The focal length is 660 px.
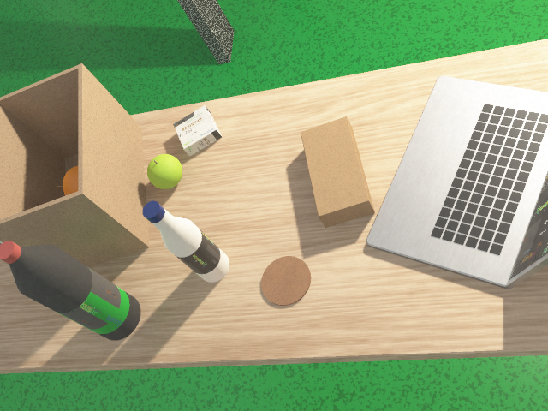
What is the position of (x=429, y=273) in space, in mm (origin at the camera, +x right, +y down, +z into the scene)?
(247, 108, 1043)

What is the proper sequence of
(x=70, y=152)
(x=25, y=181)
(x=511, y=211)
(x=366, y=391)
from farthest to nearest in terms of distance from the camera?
(x=366, y=391) > (x=70, y=152) > (x=25, y=181) > (x=511, y=211)

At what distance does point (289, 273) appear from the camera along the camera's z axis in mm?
1126

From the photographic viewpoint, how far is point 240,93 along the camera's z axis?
2594mm

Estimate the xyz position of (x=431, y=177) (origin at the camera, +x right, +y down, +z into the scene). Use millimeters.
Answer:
(267, -47, 1106)

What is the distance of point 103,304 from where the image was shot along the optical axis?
1099 mm

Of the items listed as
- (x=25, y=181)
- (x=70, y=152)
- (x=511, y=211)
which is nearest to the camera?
(x=511, y=211)

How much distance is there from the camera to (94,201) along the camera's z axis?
1113mm

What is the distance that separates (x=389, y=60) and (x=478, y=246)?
4.969 ft

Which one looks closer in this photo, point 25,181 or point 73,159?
point 25,181

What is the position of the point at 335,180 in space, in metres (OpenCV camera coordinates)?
(0.106, -0.044, 1.131)

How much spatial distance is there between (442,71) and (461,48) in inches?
47.34

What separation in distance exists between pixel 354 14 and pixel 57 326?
1.800 m

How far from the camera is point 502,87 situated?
1139 millimetres

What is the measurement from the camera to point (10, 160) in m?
1.257

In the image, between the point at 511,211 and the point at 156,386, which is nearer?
the point at 511,211

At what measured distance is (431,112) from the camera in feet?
3.825

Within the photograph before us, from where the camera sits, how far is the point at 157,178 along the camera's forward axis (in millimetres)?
1266

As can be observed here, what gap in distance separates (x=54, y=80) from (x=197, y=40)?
1.642m

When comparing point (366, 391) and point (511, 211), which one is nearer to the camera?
point (511, 211)

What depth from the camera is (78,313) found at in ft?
3.520

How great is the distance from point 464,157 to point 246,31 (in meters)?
1.822

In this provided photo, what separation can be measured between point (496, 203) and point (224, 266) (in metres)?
0.471
